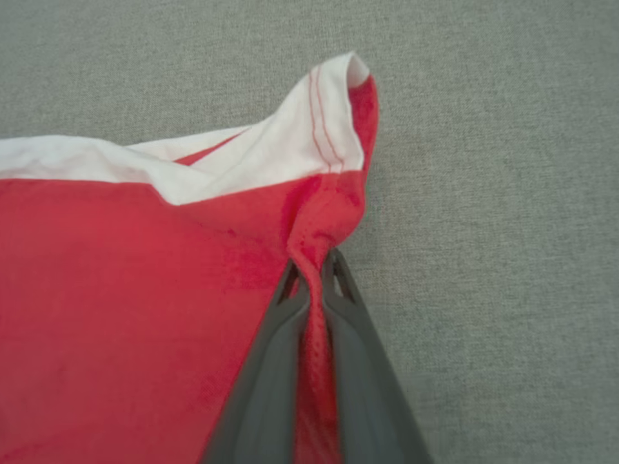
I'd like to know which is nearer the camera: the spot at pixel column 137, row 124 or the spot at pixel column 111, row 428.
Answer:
the spot at pixel column 111, row 428
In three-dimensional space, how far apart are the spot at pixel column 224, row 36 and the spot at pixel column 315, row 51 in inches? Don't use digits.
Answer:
two inches
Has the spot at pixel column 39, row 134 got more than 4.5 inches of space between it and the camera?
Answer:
yes
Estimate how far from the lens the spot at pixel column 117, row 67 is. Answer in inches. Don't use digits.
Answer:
seven inches
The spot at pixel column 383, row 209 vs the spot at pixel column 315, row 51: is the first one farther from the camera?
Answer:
no
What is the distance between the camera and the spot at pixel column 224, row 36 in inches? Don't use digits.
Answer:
seven inches
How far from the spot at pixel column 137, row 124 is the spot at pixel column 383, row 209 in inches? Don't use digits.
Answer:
five inches
